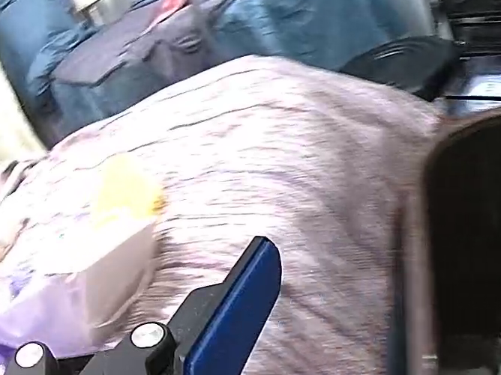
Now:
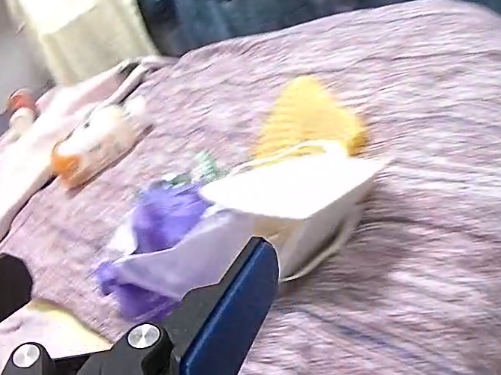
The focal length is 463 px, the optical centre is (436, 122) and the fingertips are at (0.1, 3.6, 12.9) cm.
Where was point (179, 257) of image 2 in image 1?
[16, 316]
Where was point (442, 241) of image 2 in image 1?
[202, 277]
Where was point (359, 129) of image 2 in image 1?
[159, 194]
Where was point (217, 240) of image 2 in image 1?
[43, 301]
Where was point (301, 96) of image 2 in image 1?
[115, 173]
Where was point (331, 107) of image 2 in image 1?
[138, 178]
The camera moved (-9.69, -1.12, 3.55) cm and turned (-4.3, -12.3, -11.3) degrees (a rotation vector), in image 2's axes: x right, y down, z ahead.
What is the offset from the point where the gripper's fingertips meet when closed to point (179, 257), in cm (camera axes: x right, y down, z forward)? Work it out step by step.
In image 1: (16, 316)
Lens distortion: too large to triangulate
Depth by eye ≈ 18.7 cm
Right of the camera ≈ -12.1 cm
Down from the camera ≈ 6.4 cm
From the fingertips = (right, down, depth) − fingertips = (-12.1, 6.4, 18.7) − (0.1, 3.6, 12.9) = (-12.2, 2.8, 5.8) cm
Would the fingertips close on that exact spot? no
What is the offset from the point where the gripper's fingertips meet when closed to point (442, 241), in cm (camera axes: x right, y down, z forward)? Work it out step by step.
In image 1: (202, 277)
Lens distortion: too large to triangulate
Depth by eye ≈ 22.4 cm
Right of the camera = (x − centre x) × depth ÷ focal length = (442 − 436) × 22.4 ÷ 463 = 0.3 cm
Down from the camera = (y − centre y) × depth ÷ focal length = (241 − 122) × 22.4 ÷ 463 = 5.8 cm
From the fingertips = (right, down, depth) − fingertips = (0.3, 5.8, 22.4) − (0.1, 3.6, 12.9) = (0.2, 2.2, 9.5) cm
Would the fingertips close on that exact spot? no
